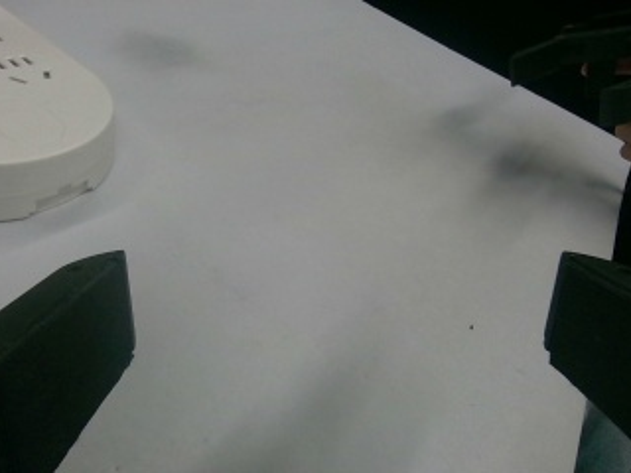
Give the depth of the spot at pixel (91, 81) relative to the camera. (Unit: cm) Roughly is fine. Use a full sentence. The spot at pixel (91, 81) has a depth from the camera of 20 cm.
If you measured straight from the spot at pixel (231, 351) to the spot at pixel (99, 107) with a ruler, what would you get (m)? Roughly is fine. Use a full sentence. The Euclidean distance from the spot at pixel (231, 351) to the spot at pixel (99, 107) measures 0.13 m.
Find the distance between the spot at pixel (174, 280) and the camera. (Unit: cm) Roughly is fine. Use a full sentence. The range from the camera to the spot at pixel (174, 280) is 18 cm.
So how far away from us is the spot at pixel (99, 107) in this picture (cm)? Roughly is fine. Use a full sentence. From where the picture was taken, the spot at pixel (99, 107) is about 19 cm away.
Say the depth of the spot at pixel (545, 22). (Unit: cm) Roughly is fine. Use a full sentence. The spot at pixel (545, 22) has a depth from the camera of 58 cm.
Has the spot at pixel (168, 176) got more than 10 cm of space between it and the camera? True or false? True
